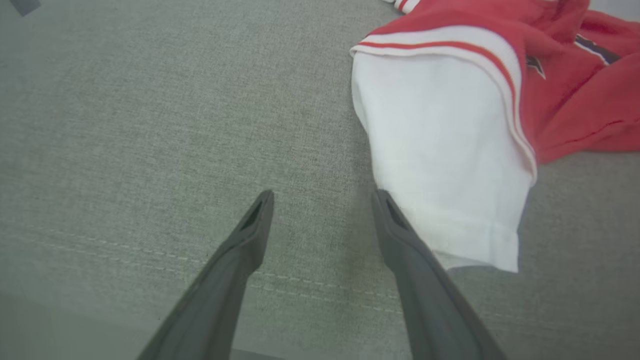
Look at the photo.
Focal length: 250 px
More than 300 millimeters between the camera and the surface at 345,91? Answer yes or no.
No.

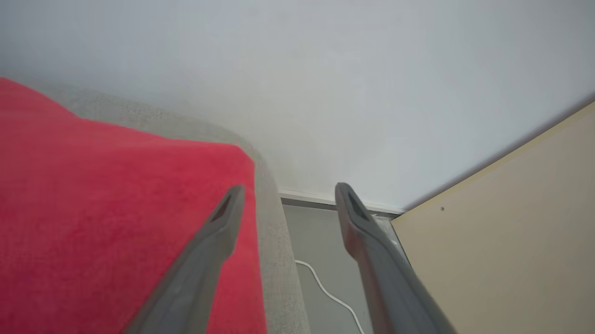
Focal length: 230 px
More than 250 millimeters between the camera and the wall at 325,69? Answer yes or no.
Yes.

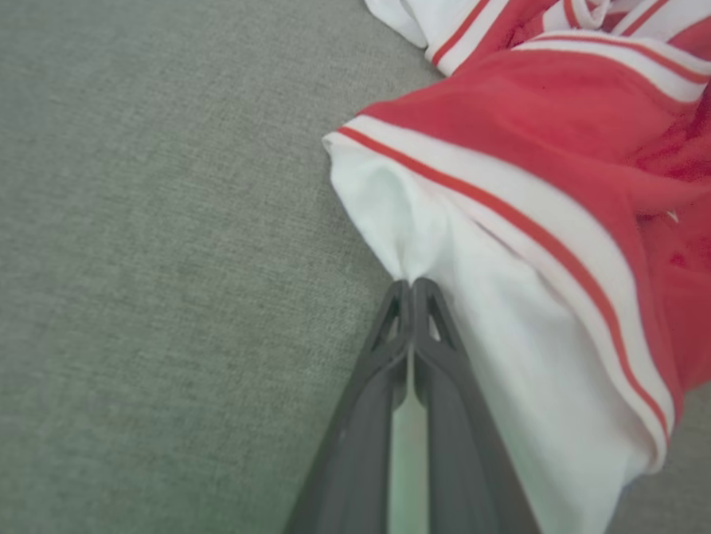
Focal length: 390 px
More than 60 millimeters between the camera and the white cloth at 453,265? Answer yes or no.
Yes.

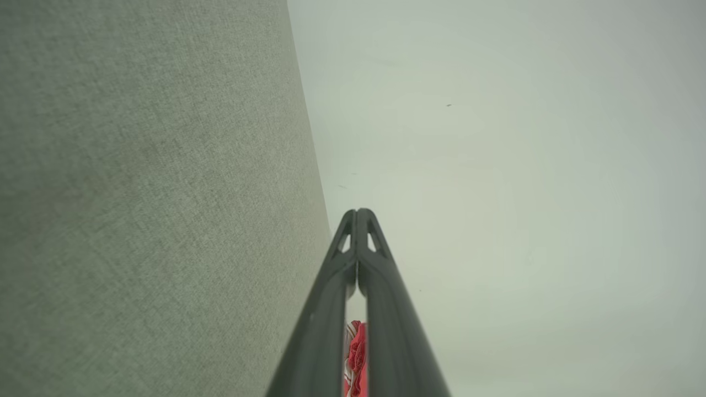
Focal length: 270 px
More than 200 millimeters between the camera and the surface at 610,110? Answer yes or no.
Yes.

